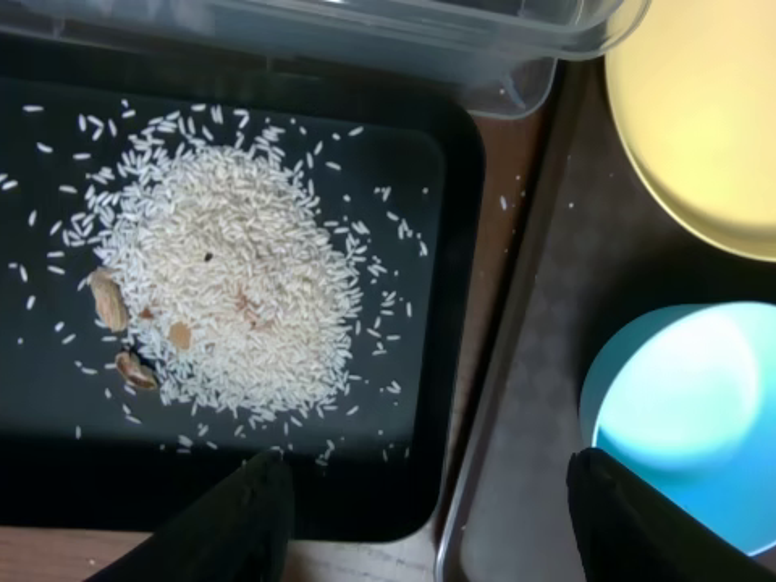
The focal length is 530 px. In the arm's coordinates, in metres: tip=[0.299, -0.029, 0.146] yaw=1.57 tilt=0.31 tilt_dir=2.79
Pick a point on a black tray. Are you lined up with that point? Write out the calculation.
Black tray: at (13, 476)
Spot straight below the gripper: (388, 309)
Offset right in the image: about -0.172 m
Offset up in the image: about -0.074 m
Image right, in the arm's axes = (cos(yaw), sin(yaw)) = (cos(1.57), sin(1.57)) = (0.001, 1.000)
Image up, in the arm's axes = (-sin(yaw), cos(yaw)) = (-1.000, 0.001)
Move = offset right * image right + offset up * image up = -0.172 * (0.001, 1.000) + (-0.074) * (-1.000, 0.001) = (0.074, -0.172) m
Target = tip + move = (0.299, -0.029) + (0.074, -0.172) = (0.373, -0.201) m
Distance to move = sqrt(0.074^2 + (-0.172)^2) = 0.187 m
Lined up (within 0.02 m)? 0.187 >= 0.02, so no
